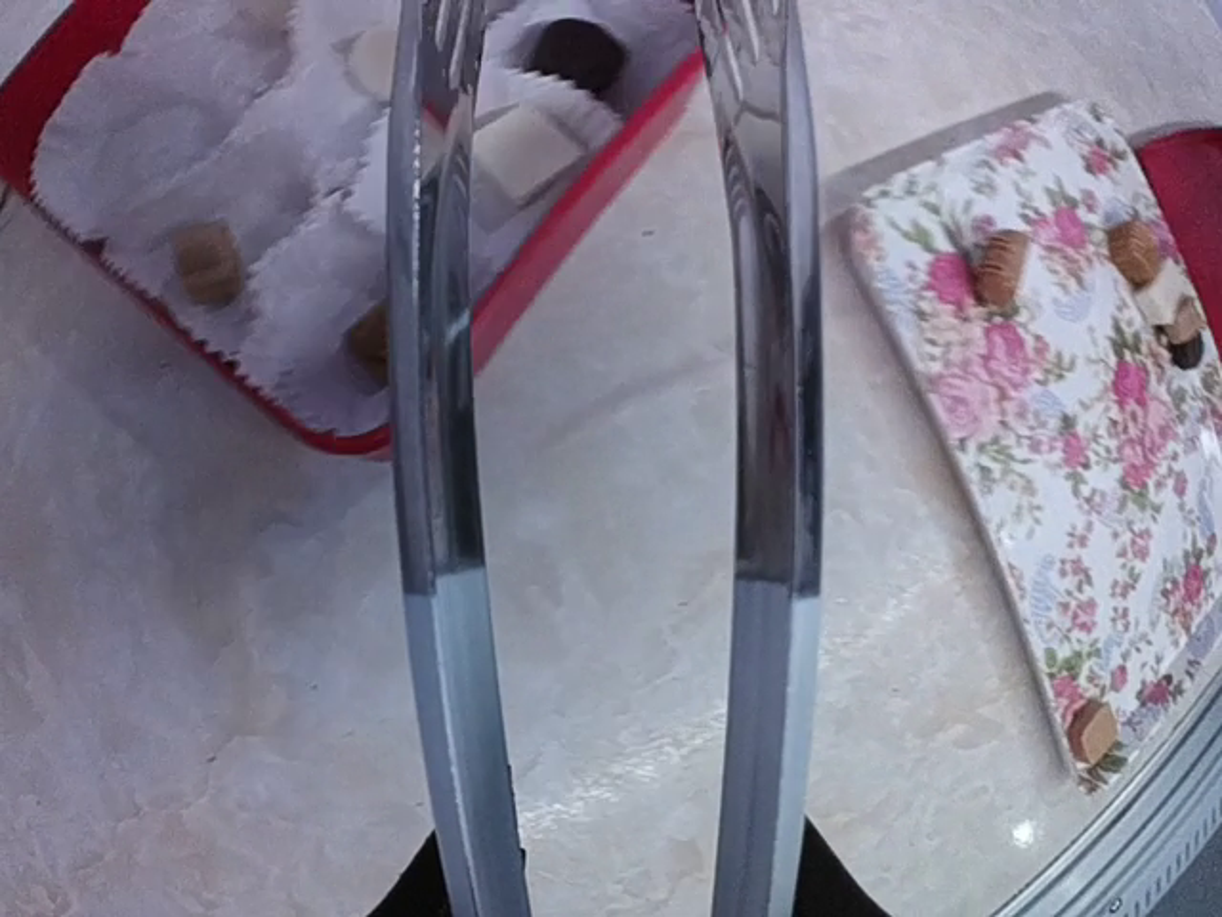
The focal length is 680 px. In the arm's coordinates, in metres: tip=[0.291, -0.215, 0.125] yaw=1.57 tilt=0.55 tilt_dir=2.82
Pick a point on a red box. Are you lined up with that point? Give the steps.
Red box: at (631, 151)
Going straight down, the gripper lands at: (550, 646)
Gap right in the picture ≈ 0.020 m
Gap up in the picture ≈ 0.140 m
Picture right, in the arm's axes = (cos(yaw), sin(yaw)) = (cos(1.57), sin(1.57)) = (0.001, 1.000)
Picture up, in the arm's axes = (-sin(yaw), cos(yaw)) = (-1.000, 0.001)
Move = gap right × picture right + gap up × picture up = 0.020 × (0.001, 1.000) + 0.140 × (-1.000, 0.001) = (-0.140, 0.020) m
Target = tip + move = (0.291, -0.215) + (-0.140, 0.020) = (0.151, -0.195) m
Length of the move = √((-0.140)² + 0.020²) = 0.141 m
Lined up (within 0.02 m)? 0.141 ≥ 0.02, so no
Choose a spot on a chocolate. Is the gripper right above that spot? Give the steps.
Chocolate: at (579, 52)
Going straight down, the gripper lands at: (550, 646)
Gap right in the picture ≈ 0.009 m
Gap up in the picture ≈ 0.192 m
Picture right, in the arm's axes = (cos(yaw), sin(yaw)) = (cos(1.57), sin(1.57)) = (0.001, 1.000)
Picture up, in the arm's axes = (-sin(yaw), cos(yaw)) = (-1.000, 0.001)
Move = gap right × picture right + gap up × picture up = 0.009 × (0.001, 1.000) + 0.192 × (-1.000, 0.001) = (-0.192, 0.009) m
Target = tip + move = (0.291, -0.215) + (-0.192, 0.009) = (0.099, -0.206) m
Length of the move = √((-0.192)² + 0.009²) = 0.192 m
Lined up (within 0.02 m)? 0.192 ≥ 0.02, so no
